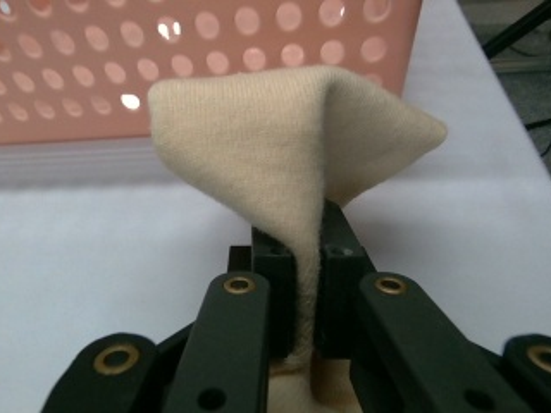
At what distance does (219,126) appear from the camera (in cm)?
7.7

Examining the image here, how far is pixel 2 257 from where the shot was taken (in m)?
0.151

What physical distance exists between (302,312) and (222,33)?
107mm

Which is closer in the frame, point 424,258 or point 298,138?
point 298,138

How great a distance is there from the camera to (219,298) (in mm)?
68

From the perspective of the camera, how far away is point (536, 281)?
118 mm

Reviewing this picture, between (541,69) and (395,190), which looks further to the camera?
(541,69)

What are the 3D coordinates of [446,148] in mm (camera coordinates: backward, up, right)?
(-156, 24, 70)

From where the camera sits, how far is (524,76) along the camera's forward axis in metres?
1.280

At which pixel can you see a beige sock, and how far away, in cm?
[286,147], 7.7 cm

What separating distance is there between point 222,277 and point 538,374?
5.3 centimetres

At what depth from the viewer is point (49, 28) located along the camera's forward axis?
0.140 m

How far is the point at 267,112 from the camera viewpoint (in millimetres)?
76

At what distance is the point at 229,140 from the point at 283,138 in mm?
11

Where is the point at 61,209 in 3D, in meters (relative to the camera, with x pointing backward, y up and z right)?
(-0.164, -0.001, -0.097)

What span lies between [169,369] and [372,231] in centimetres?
9.2

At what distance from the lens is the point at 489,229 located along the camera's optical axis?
0.429 ft
